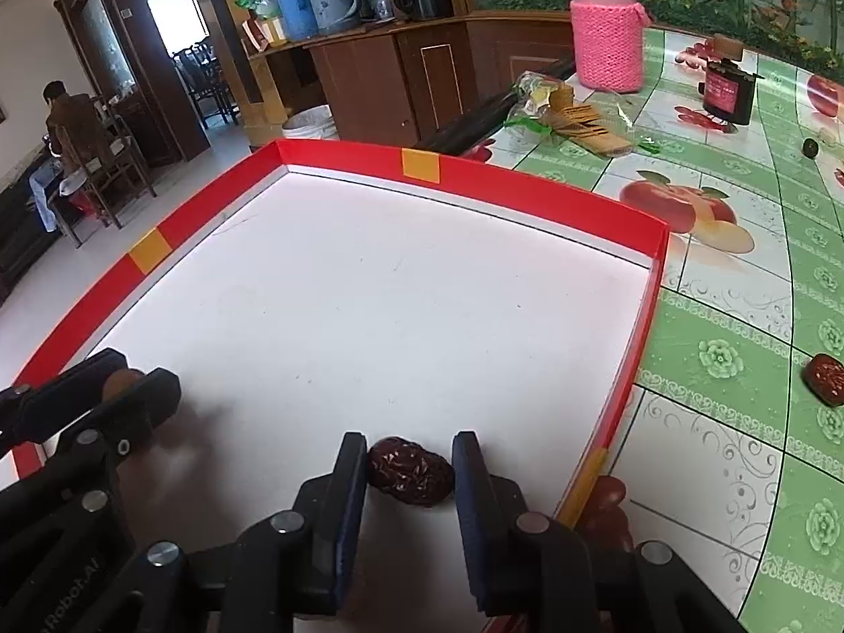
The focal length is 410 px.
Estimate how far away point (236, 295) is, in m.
0.204
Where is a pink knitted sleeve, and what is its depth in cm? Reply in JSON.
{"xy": [606, 44], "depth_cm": 29.5}
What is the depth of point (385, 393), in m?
0.153
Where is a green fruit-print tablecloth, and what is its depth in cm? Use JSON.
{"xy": [747, 316], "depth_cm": 14.6}
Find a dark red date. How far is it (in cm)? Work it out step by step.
Location: (411, 480)
Edges: (396, 500), (422, 447)
Apparent size = √((422 - 396)² + (500 - 447)²) = 59 px
Physical size ≈ 1.7 cm
Depth = focal length × physical size / apparent size = 410 × 1.7 / 59 = 11.8 cm
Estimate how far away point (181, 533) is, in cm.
12.8
